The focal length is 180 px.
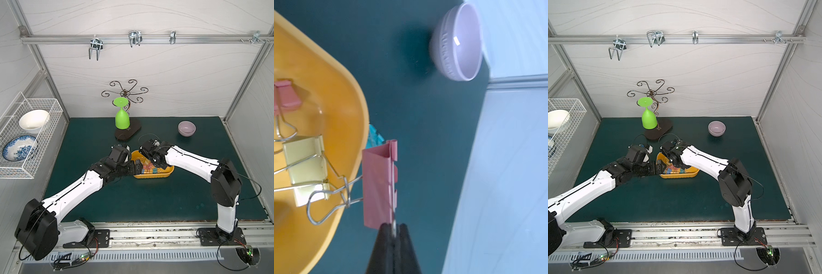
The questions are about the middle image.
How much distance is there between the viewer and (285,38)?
11.4cm

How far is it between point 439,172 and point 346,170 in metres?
0.302

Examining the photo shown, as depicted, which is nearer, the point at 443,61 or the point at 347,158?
the point at 347,158

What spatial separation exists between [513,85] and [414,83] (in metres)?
0.450

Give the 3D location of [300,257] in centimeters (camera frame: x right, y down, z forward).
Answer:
(-9.0, 9.1, 14.0)

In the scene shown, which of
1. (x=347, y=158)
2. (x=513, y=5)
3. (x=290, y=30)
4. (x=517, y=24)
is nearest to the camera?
(x=290, y=30)

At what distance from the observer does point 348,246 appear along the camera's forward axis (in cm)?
24.4

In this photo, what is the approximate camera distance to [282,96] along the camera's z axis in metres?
0.152

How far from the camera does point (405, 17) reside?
0.285 m

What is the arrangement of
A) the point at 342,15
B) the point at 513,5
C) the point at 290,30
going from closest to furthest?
the point at 290,30 → the point at 342,15 → the point at 513,5

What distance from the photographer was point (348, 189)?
15.9 cm

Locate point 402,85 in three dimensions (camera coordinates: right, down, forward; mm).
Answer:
(-15, -79, 297)

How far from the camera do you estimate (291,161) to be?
0.146 m

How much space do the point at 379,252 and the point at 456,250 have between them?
1.790 ft

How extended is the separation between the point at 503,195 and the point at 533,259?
139 mm

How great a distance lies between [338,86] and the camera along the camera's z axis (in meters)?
0.156

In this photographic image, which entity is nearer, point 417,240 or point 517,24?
point 417,240

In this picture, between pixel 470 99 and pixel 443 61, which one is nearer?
pixel 443 61

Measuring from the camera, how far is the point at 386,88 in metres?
0.269

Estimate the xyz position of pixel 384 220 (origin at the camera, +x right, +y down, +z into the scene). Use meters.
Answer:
(-0.014, 0.039, 0.092)

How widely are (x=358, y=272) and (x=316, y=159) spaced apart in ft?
0.652

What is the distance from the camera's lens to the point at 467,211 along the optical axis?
56.5 cm
